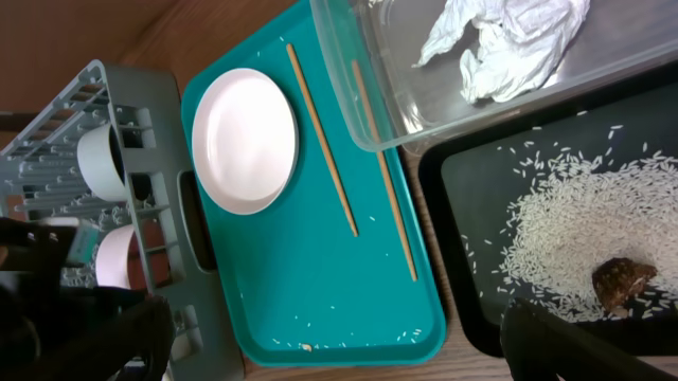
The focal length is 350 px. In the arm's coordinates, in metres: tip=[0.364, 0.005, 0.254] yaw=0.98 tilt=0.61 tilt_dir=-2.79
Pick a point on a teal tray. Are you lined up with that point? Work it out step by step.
Teal tray: pixel (321, 290)
Spot straight below the gripper: (475, 206)
Gap right in the picture ≈ -0.171 m
Gap up in the picture ≈ -0.115 m
Picture right, in the arm's axes = (cos(yaw), sin(yaw)) = (cos(0.98), sin(0.98)) = (0.557, 0.830)
Picture up, in the arm's axes = (-sin(yaw), cos(yaw)) = (-0.830, 0.557)
Move = gap right * picture right + gap up * picture up = -0.171 * (0.557, 0.830) + (-0.115) * (-0.830, 0.557) = (0.000, -0.206) m
New position = tip + move = (0.364, 0.005) + (0.000, -0.206) = (0.364, -0.201) m
Distance to move = sqrt(0.000^2 + (-0.206)^2) = 0.206 m
Lined up (within 0.02 m)? 0.206 >= 0.02, so no
